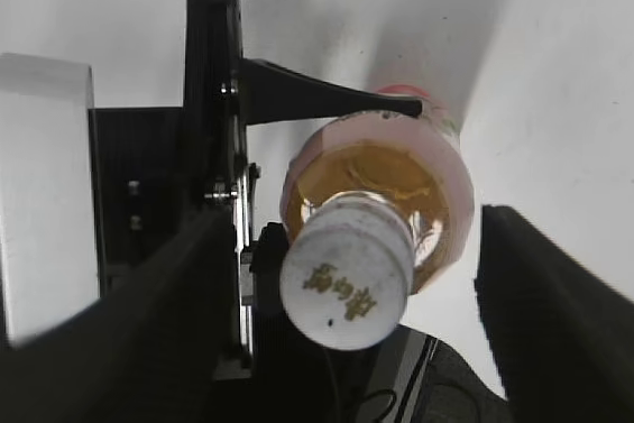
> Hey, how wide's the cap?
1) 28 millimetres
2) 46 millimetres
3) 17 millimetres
1)
